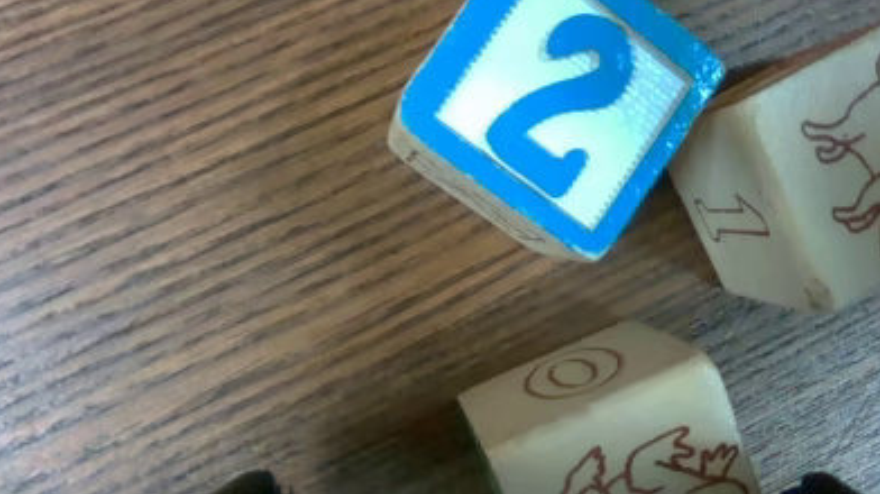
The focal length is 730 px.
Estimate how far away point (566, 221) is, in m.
0.08
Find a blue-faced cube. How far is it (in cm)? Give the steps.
Location: (562, 84)
Edges: (451, 23), (662, 172)
Apparent span = √((662 - 451)² + (172 - 23)²) = 258 px
Physical span ≈ 3.0 cm
Distance = focal length · physical span / apparent span = 730 · 3.0 / 258 = 8.5 cm
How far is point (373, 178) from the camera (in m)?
0.11
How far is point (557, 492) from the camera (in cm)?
8.5
